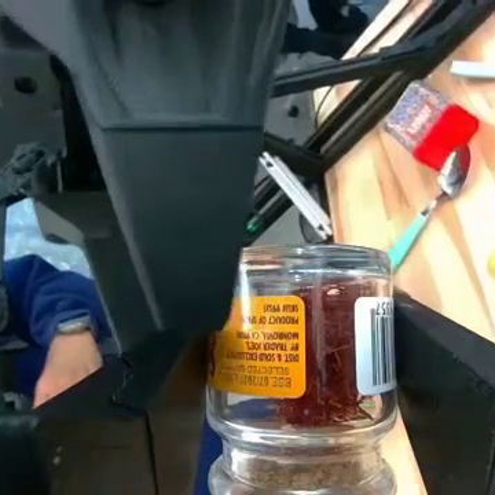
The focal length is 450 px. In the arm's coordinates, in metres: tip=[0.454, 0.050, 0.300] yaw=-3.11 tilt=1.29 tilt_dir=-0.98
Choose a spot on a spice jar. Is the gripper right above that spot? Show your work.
Spice jar: pixel (300, 369)
Going straight down, the gripper lands: right of the image
Error right in the image: about 0.017 m, after correcting for the viewing angle (in raw pixels, the point is left of the landing spot)
Error up in the image: about -0.020 m
Image right, in the arm's axes = (cos(yaw), sin(yaw)) = (cos(-3.11), sin(-3.11)) = (-1.000, -0.032)
Image up, in the arm's axes = (-sin(yaw), cos(yaw)) = (0.032, -1.000)
Move = error right * image right + error up * image up = 0.017 * (-1.000, -0.032) + (-0.020) * (0.032, -1.000) = (-0.018, 0.019) m
Target = tip + move = (0.454, 0.050) + (-0.018, 0.019) = (0.436, 0.069) m
Length of the move = sqrt((-0.018)^2 + 0.019^2) = 0.026 m
Lined up (within 0.02 m)? 0.026 >= 0.02, so no
